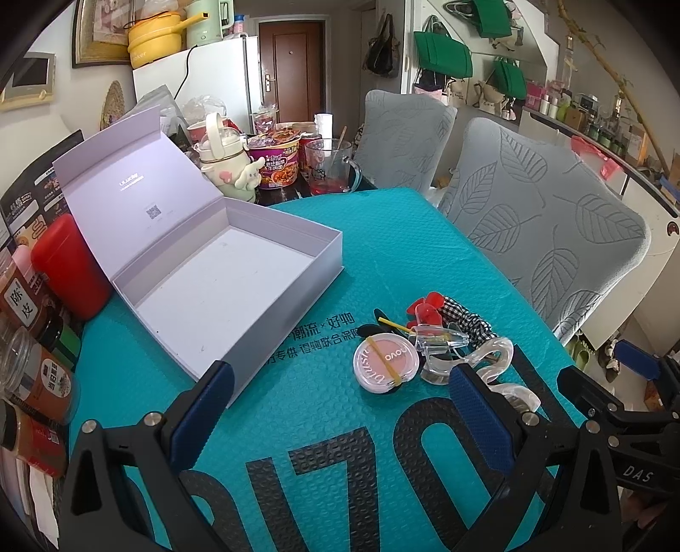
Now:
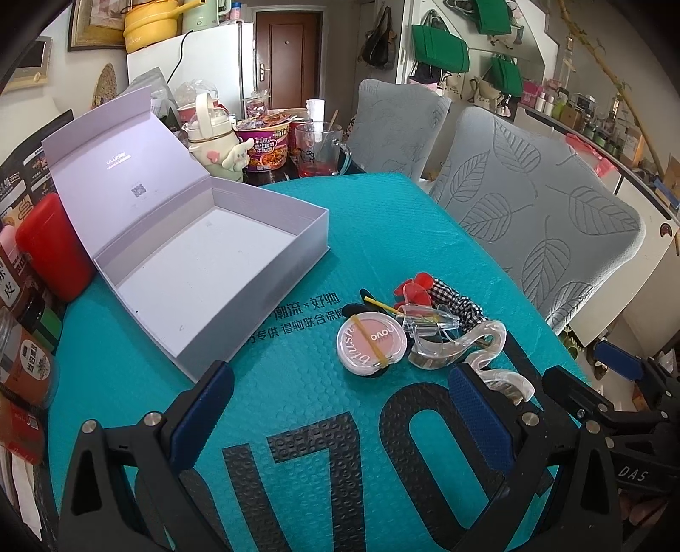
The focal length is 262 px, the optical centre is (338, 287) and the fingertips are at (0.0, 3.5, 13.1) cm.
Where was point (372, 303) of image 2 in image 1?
[386, 323]
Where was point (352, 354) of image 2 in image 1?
[368, 374]
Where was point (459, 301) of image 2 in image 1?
[469, 318]
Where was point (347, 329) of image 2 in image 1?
[363, 350]
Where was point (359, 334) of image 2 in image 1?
[374, 355]
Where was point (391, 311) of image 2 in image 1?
[404, 330]
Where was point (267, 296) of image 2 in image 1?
[286, 318]
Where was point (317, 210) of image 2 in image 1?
[331, 232]
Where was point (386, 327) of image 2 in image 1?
[399, 347]
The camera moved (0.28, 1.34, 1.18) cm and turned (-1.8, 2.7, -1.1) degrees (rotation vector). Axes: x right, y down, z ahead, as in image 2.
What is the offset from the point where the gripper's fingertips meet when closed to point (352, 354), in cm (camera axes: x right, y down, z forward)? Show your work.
In image 1: (368, 374)
Lens distortion: too large to triangulate
Estimated depth ≈ 19.1 cm
Right of the camera = (x - centre x) × depth / focal length = (352 - 338) × 19.1 / 262 = 1.0 cm
Down from the camera = (y - centre y) × depth / focal length = (354 - 287) × 19.1 / 262 = 4.9 cm
Offset = (right, down, depth) - fingertips = (1.0, 4.9, 19.1) - (0.0, 3.5, 13.1) = (1.0, 1.4, 6.0) cm
Would the fingertips close on that exact spot? no
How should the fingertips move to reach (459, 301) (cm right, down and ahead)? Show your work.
In image 1: (469, 318)
Lens distortion: too large to triangulate
Estimated depth ≈ 24.5 cm
Right of the camera ≈ 12.3 cm
Down from the camera ≈ 1.4 cm
Offset = (right, down, depth) - fingertips = (12.3, 1.4, 24.5) - (0.0, 3.5, 13.1) = (12.3, -2.1, 11.4) cm
Would the fingertips close on that exact spot? no
